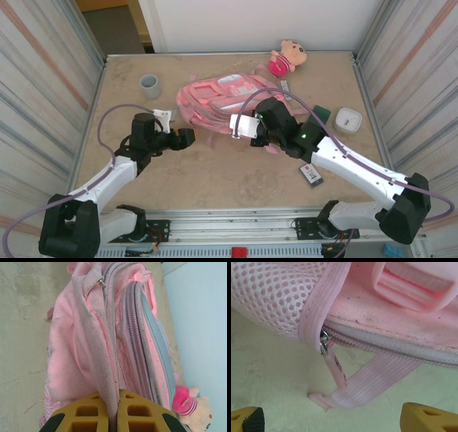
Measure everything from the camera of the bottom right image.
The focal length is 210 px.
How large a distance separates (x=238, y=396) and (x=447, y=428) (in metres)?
0.161

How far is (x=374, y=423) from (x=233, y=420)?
20.7 centimetres

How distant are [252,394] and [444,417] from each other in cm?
15.6

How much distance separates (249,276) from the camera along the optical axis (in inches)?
3.52

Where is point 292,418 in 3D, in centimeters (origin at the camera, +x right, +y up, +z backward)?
(-4.9, -6.7, -20.1)

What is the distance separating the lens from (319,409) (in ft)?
0.724

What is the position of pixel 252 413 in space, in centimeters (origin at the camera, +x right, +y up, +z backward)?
(-3.6, -2.6, -8.2)

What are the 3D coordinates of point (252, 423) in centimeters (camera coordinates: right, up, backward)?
(-3.6, -3.0, -8.2)

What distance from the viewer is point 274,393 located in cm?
19.4

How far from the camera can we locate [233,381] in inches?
6.96

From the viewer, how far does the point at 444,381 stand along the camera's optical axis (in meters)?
0.388

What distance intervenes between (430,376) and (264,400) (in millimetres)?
278

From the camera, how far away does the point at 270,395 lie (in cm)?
19.1

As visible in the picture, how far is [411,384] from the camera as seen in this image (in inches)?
12.92

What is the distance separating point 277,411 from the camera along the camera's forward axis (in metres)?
0.193

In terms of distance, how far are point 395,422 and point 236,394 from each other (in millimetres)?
196

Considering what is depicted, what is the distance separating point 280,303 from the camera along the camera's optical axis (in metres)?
0.091
